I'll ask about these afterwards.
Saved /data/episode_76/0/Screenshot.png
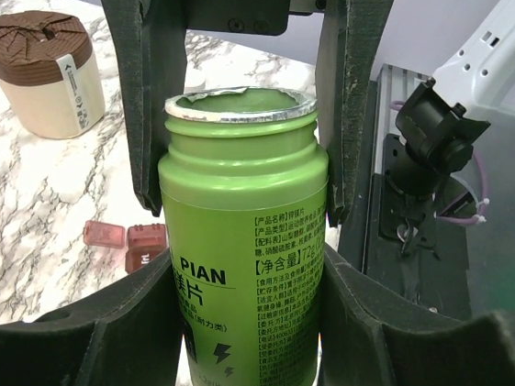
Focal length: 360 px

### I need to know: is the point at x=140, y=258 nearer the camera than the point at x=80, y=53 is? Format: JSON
{"value": true}

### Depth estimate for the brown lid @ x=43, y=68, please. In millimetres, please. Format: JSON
{"value_mm": 395}

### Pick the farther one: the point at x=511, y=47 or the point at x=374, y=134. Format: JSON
{"value": "point at x=374, y=134"}

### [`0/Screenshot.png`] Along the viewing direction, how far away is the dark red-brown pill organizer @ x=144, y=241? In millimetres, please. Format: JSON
{"value_mm": 369}

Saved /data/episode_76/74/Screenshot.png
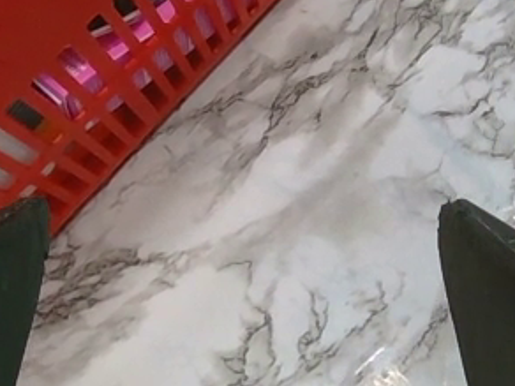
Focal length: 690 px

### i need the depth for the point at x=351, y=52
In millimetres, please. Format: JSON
{"value_mm": 367}

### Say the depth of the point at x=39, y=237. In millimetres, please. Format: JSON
{"value_mm": 150}

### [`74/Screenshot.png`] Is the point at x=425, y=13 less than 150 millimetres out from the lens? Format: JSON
{"value": false}

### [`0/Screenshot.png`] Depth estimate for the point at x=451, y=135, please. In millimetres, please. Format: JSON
{"value_mm": 374}

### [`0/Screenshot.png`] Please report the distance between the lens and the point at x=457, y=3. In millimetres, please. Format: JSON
{"value_mm": 583}

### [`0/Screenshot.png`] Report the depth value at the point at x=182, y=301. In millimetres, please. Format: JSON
{"value_mm": 109}

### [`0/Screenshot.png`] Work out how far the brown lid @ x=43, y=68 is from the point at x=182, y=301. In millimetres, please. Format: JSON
{"value_mm": 390}

